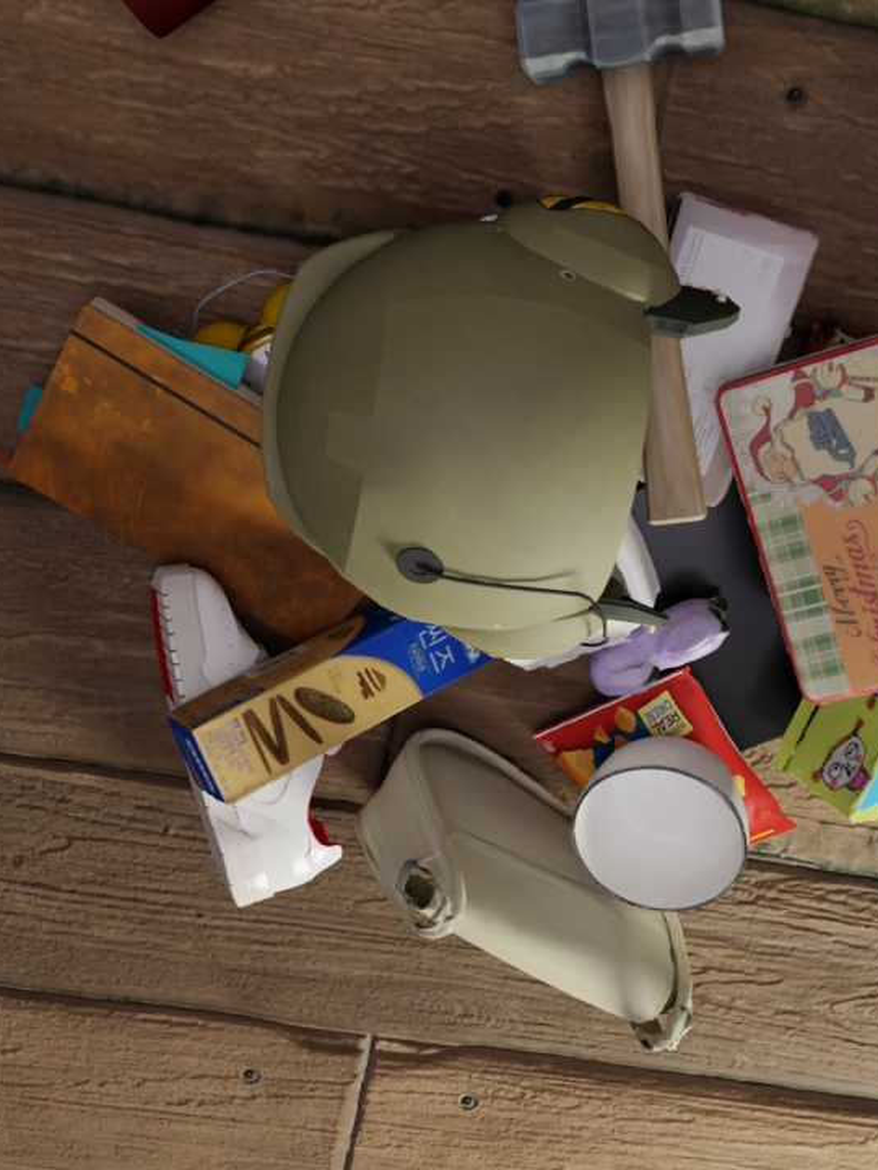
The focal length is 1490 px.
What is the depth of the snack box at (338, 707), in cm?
95.4
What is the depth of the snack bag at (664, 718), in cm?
103.6
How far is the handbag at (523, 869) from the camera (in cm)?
100.1
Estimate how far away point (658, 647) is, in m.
0.96
